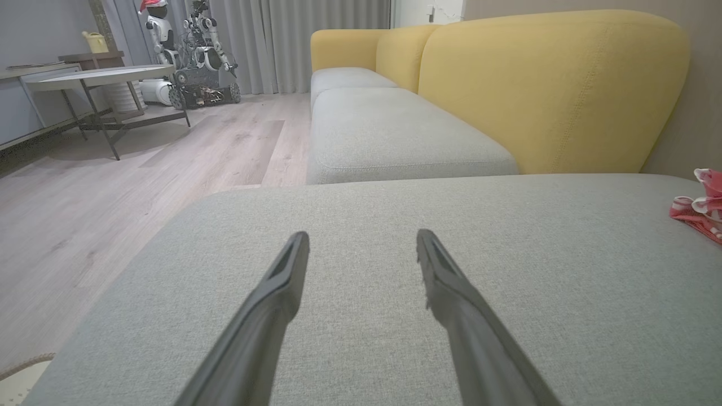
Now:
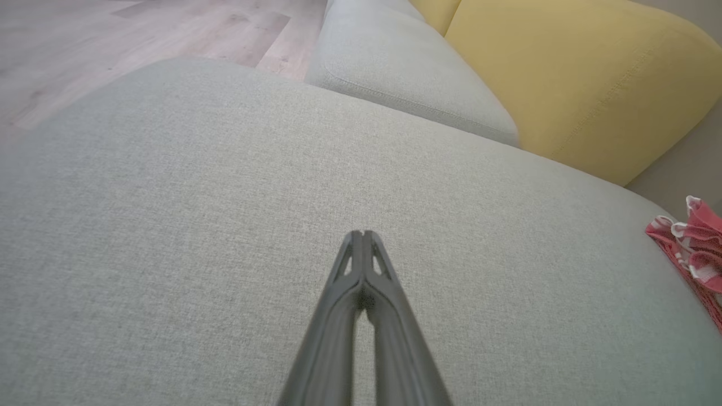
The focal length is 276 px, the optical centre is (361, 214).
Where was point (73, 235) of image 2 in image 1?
[145, 390]
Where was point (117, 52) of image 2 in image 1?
[151, 198]
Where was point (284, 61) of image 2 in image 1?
[287, 158]
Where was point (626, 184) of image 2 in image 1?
[639, 168]
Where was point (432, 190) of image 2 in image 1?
hidden
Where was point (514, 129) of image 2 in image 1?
[507, 155]
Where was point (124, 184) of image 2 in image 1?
[177, 332]
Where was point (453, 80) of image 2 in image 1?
[434, 132]
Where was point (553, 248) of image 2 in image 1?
[572, 272]
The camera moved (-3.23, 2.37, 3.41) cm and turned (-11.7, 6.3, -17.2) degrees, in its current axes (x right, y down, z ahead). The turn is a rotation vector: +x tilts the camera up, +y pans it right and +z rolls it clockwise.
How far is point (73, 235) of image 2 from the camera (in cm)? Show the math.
Same point in image 1: (145, 390)
Lens distortion: too large to triangulate
Depth by eye ≈ 17.3 cm
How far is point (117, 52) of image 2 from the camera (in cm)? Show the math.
Same point in image 1: (151, 198)
Lens distortion: too large to triangulate
Depth by eye ≈ 100.0 cm
